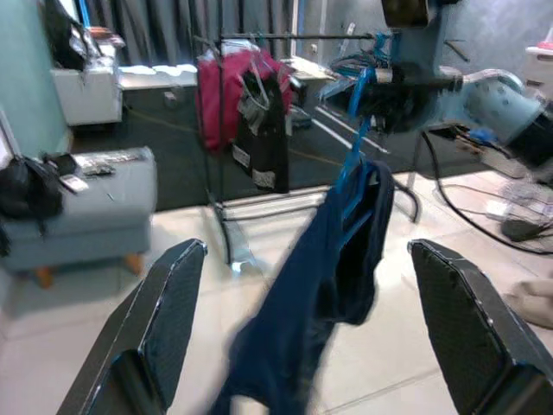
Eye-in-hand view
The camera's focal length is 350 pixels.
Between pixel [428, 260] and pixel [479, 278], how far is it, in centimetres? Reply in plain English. The distance from pixel [479, 278] to pixel [428, 260] is 1.7 centimetres.
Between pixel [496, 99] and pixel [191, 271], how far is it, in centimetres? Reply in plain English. The distance from pixel [191, 271] to pixel [496, 99] is 38.7 centimetres.
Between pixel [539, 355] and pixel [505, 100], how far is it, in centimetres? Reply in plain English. The distance from pixel [505, 100] to pixel [539, 355] is 37.5 centimetres.
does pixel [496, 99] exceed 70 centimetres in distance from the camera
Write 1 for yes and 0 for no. 0
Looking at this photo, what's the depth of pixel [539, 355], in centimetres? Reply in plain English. The depth of pixel [539, 355] is 6.5 centimetres.
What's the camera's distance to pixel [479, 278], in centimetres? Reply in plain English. In this image, the depth of pixel [479, 278] is roughly 8.3 centimetres.
